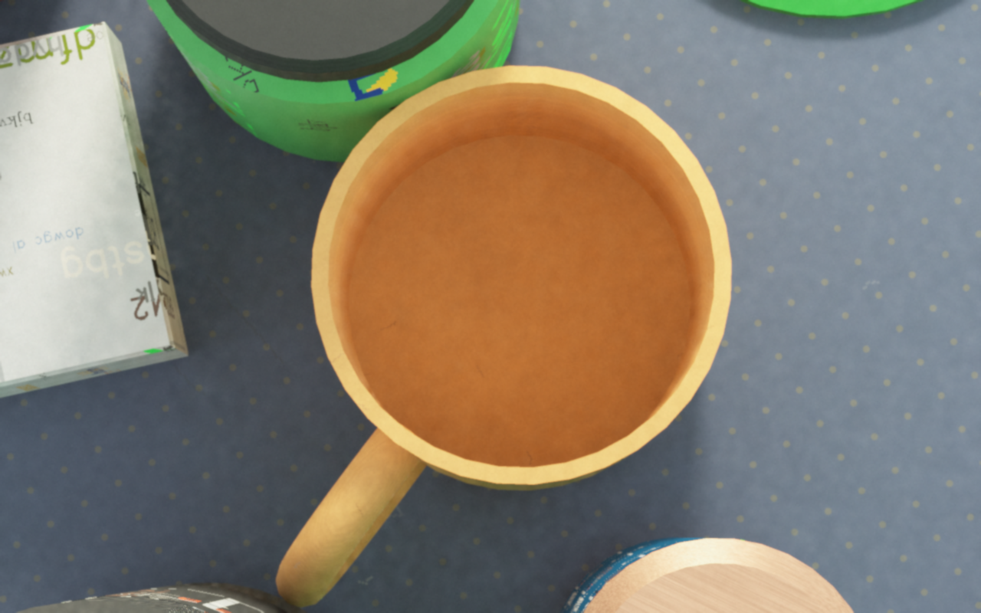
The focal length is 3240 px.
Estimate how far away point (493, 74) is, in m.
0.589
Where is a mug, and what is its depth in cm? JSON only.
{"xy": [508, 294], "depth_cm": 66.5}
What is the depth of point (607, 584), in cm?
53.5
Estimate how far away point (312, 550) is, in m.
0.597
